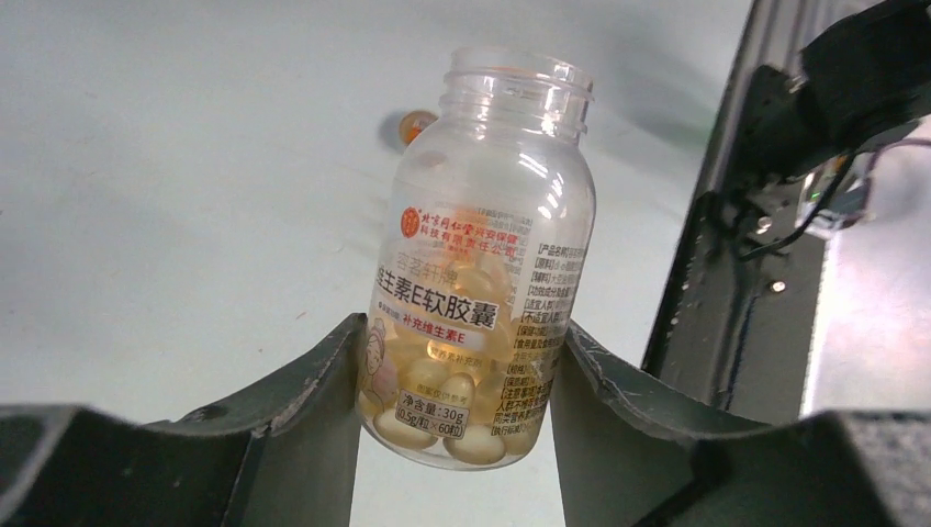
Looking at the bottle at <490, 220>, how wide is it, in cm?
approximately 4.6 cm

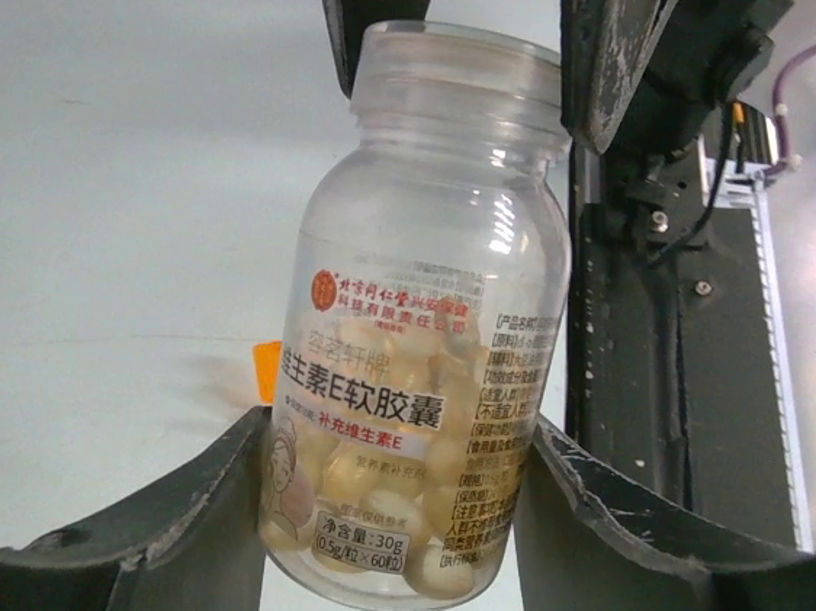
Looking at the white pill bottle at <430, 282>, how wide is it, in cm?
approximately 4.7 cm

